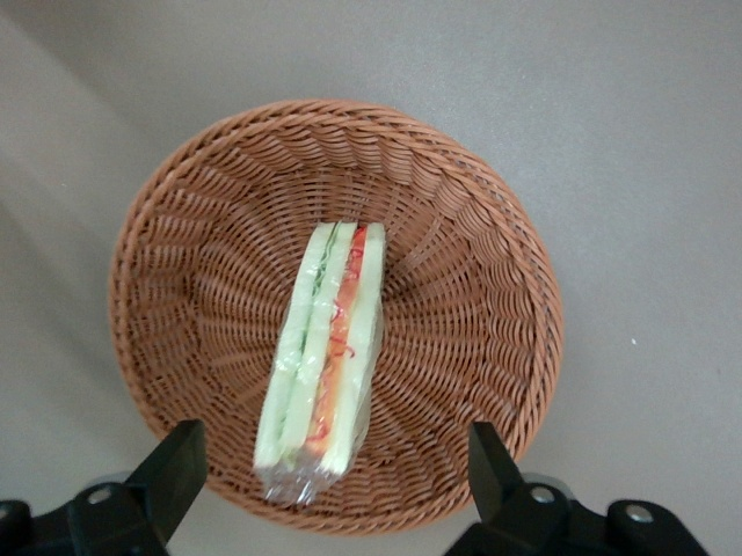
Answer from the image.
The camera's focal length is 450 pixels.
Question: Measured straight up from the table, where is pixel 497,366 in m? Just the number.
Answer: 0.023

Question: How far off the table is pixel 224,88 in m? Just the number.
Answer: 0.000

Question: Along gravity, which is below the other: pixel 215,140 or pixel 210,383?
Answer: pixel 210,383

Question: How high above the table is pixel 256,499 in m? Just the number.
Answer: 0.050

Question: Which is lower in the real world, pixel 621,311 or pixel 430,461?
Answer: pixel 621,311

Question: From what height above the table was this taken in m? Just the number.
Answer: 0.312

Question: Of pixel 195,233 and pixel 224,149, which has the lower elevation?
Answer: pixel 195,233

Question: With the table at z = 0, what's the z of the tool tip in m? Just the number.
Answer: 0.170

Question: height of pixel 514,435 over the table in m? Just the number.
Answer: 0.058

